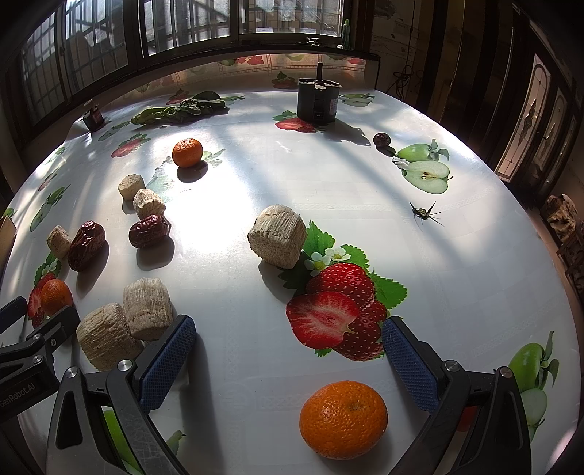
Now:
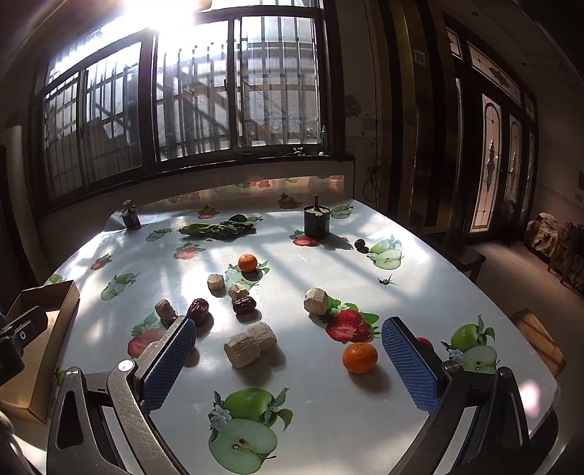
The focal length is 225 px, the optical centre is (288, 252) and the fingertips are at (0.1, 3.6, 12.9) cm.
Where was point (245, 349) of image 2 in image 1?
[100, 350]
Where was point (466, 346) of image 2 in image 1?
[522, 384]
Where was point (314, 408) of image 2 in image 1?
out of view
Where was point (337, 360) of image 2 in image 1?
[293, 405]
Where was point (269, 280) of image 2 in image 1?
[212, 181]
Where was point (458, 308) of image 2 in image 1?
[531, 308]
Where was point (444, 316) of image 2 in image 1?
[508, 318]
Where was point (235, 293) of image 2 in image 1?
[138, 209]
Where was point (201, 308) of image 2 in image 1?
[83, 241]
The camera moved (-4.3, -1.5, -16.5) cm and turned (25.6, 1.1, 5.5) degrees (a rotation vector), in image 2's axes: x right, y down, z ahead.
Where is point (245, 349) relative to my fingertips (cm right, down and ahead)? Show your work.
Same point in image 1: (100, 350)
Lens distortion: too large to triangulate
Depth ≈ 20.6 cm
Right of the camera ≈ -4.3 cm
Down from the camera ≈ 9.7 cm
From the fingertips = (right, down, depth) − fingertips = (-4.3, 9.7, 20.6) − (0.1, 3.6, 12.9) = (-4.4, 6.1, 7.7) cm
If I closed now, would that point be between the fingertips? no
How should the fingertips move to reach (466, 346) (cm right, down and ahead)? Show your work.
Same point in image 1: (522, 384)
Lens distortion: too large to triangulate
Depth ≈ 19.0 cm
Right of the camera ≈ 21.6 cm
Down from the camera ≈ 11.4 cm
From the fingertips = (right, down, depth) − fingertips = (21.6, 11.4, 19.0) − (0.1, 3.6, 12.9) = (21.5, 7.8, 6.1) cm
If I closed now, would that point be between the fingertips? no
